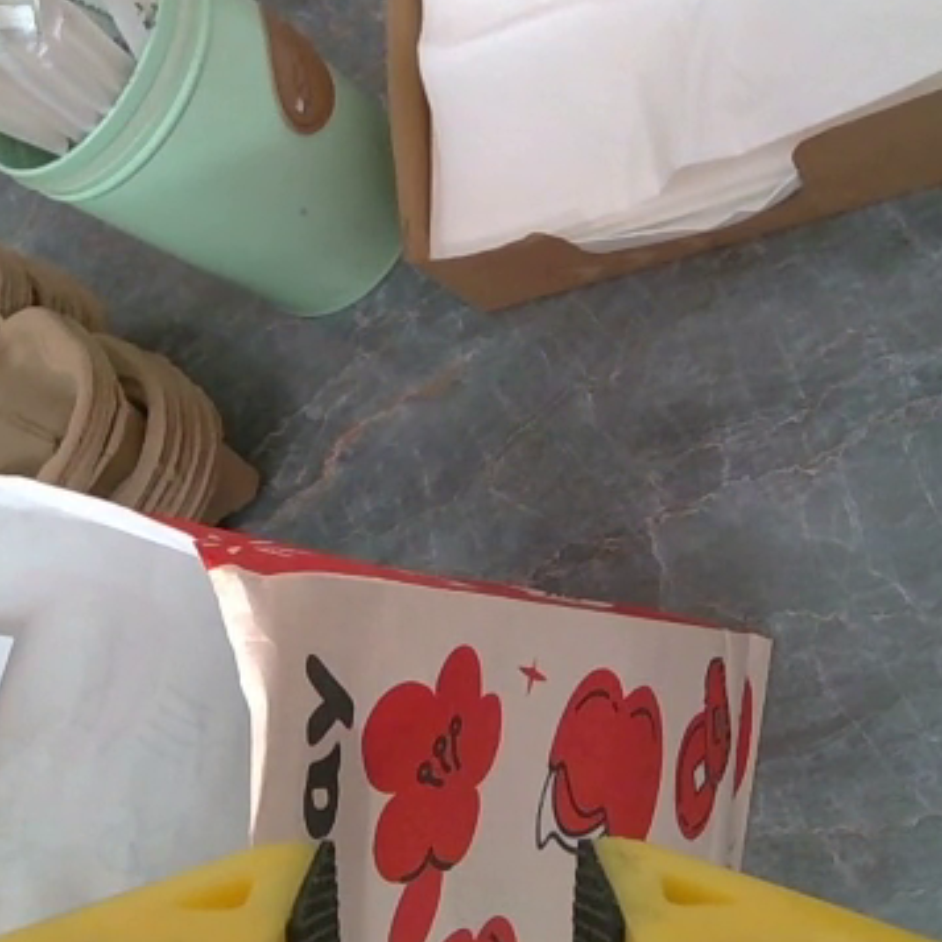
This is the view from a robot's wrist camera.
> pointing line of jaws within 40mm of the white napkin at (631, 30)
nope
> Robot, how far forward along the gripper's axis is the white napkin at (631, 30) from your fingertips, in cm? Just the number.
34.0
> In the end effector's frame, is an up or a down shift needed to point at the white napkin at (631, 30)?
up
